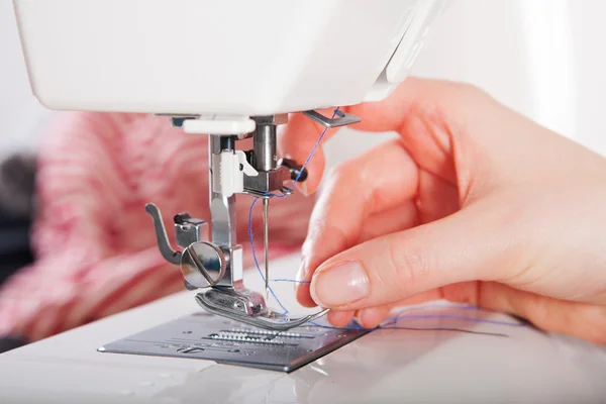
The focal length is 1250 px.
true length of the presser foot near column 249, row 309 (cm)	3.6
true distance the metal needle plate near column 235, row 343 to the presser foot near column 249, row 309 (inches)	0.7
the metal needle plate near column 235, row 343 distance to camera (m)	0.365
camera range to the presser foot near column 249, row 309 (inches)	13.9
